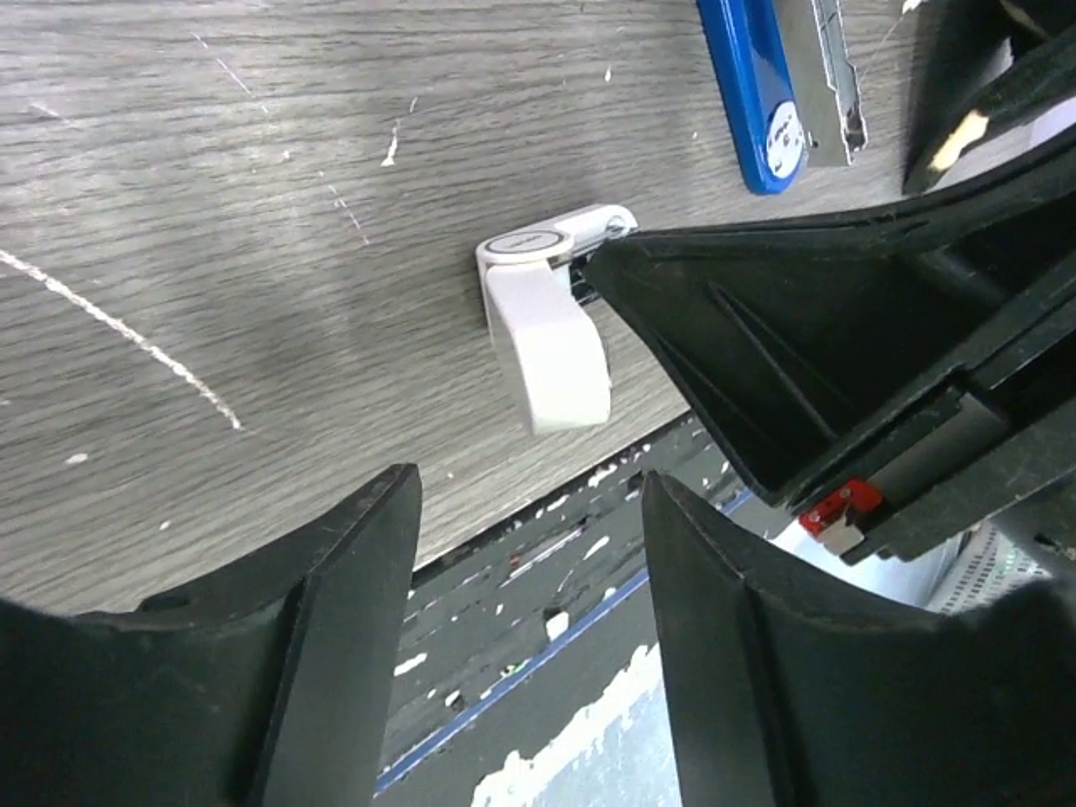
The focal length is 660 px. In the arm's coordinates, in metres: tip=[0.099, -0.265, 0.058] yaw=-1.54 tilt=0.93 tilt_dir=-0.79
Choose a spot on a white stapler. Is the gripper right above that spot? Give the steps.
White stapler: at (547, 343)
Spot straight below the gripper: (411, 430)
Gap right in the image ≈ -0.012 m (measured parallel to the ground, though from here the point appears right of the landing spot)
Gap up in the image ≈ 0.035 m
Image right, in the arm's axes = (cos(yaw), sin(yaw)) = (cos(-1.54), sin(-1.54)) = (0.031, -1.000)
Image up, in the arm's axes = (-sin(yaw), cos(yaw)) = (1.000, 0.031)
Move = gap right · image right + gap up · image up = -0.012 · (0.031, -1.000) + 0.035 · (1.000, 0.031) = (0.035, 0.013) m
New position = tip + move = (0.099, -0.265) + (0.035, 0.013) = (0.134, -0.252) m
Distance to move = √(0.035² + 0.013²) = 0.037 m
Lined up (within 0.02 m)? 0.037 ≥ 0.02, so no
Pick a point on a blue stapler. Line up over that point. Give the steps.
Blue stapler: at (767, 121)
Spot straight below the gripper: (411, 430)
Gap right in the image ≈ 0.150 m
Gap up in the image ≈ 0.090 m
Image right, in the arm's axes = (cos(yaw), sin(yaw)) = (cos(-1.54), sin(-1.54)) = (0.031, -1.000)
Image up, in the arm's axes = (-sin(yaw), cos(yaw)) = (1.000, 0.031)
Move = gap right · image right + gap up · image up = 0.150 · (0.031, -1.000) + 0.090 · (1.000, 0.031) = (0.095, -0.147) m
New position = tip + move = (0.099, -0.265) + (0.095, -0.147) = (0.194, -0.412) m
Distance to move = √(0.095² + (-0.147)²) = 0.175 m
Lined up before moving (within 0.02 m)? 0.175 ≥ 0.02, so no
